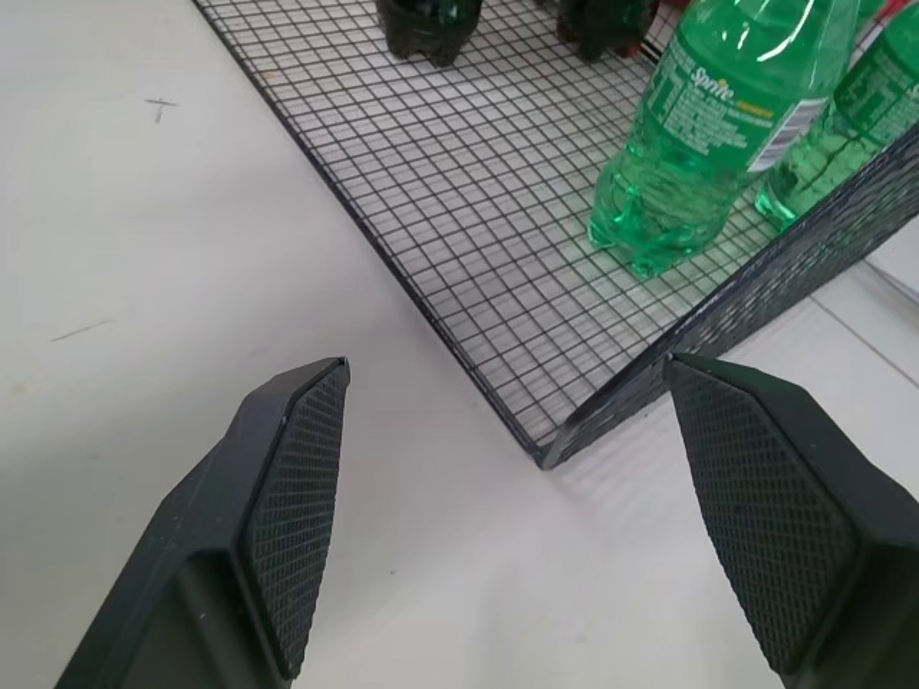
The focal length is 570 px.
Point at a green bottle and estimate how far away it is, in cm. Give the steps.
Position in the image: (718, 131)
Opposite edges: (648, 86), (780, 155)
Size in the image = √((780 − 648)² + (155 − 86)²) = 149 px
Physical size ≈ 5.7 cm
Depth = focal length × physical size ÷ size in the image = 570 × 5.7 ÷ 149 = 21.8 cm
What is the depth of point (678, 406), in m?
0.102
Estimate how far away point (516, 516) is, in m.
0.206
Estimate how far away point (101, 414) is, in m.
0.193
